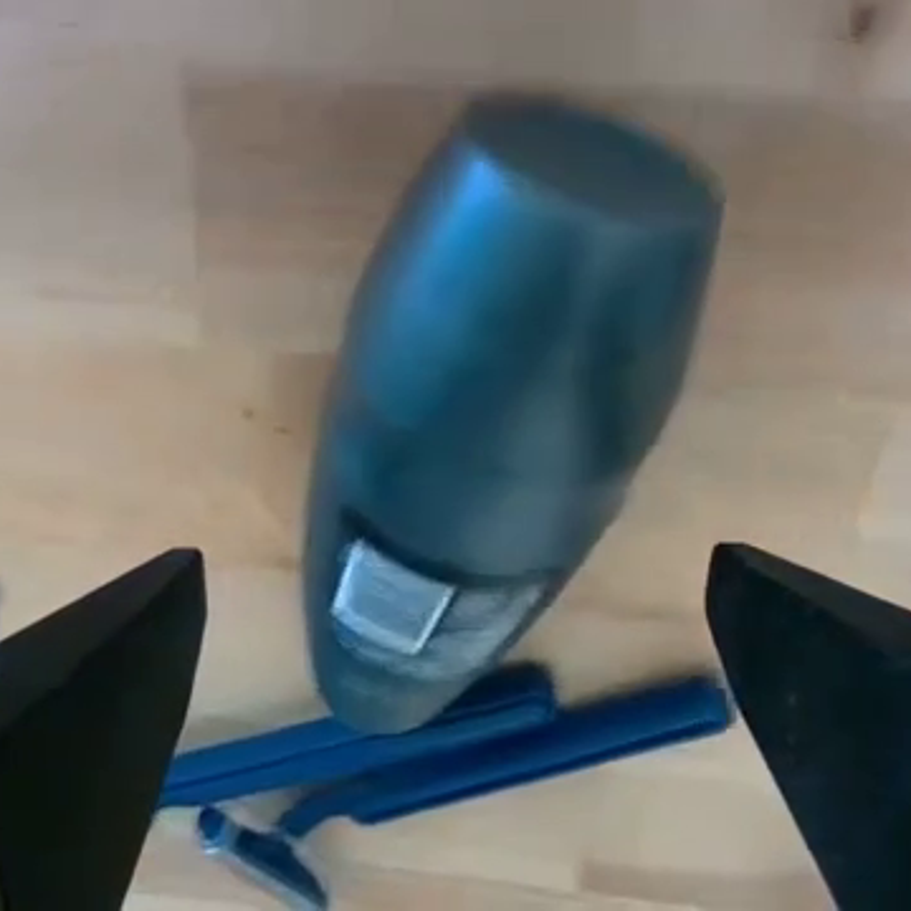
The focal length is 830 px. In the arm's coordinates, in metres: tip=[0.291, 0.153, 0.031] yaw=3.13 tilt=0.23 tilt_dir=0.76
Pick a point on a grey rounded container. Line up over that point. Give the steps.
Grey rounded container: at (497, 393)
Spot straight below the gripper: (483, 563)
Gap right in the picture ≈ 0.001 m
Gap up in the picture ≈ 0.026 m
Picture right, in the arm's axes = (cos(yaw), sin(yaw)) = (cos(3.13), sin(3.13)) = (-1.000, 0.012)
Picture up, in the arm's axes = (-sin(yaw), cos(yaw)) = (-0.012, -1.000)
Move = gap right * picture right + gap up * picture up = 0.001 * (-1.000, 0.012) + 0.026 * (-0.012, -1.000) = (-0.001, -0.026) m
New position = tip + move = (0.291, 0.153) + (-0.001, -0.026) = (0.290, 0.127) m
Length of the move = sqrt((-0.001)^2 + (-0.026)^2) = 0.026 m
Already lined up (within 0.02 m)? 0.026 >= 0.02, so no
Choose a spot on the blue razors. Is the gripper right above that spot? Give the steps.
Blue razors: at (428, 755)
Spot straight below the gripper: (483, 563)
Gap right in the picture ≈ -0.010 m
Gap up in the picture ≈ -0.072 m
Picture right, in the arm's axes = (cos(yaw), sin(yaw)) = (cos(3.13), sin(3.13)) = (-1.000, 0.012)
Picture up, in the arm's axes = (-sin(yaw), cos(yaw)) = (-0.012, -1.000)
Move = gap right * picture right + gap up * picture up = -0.010 * (-1.000, 0.012) + (-0.072) * (-0.012, -1.000) = (0.011, 0.072) m
New position = tip + move = (0.291, 0.153) + (0.011, 0.072) = (0.302, 0.225) m
Length of the move = sqrt(0.011^2 + 0.072^2) = 0.073 m
Lined up (within 0.02 m)? 0.073 >= 0.02, so no
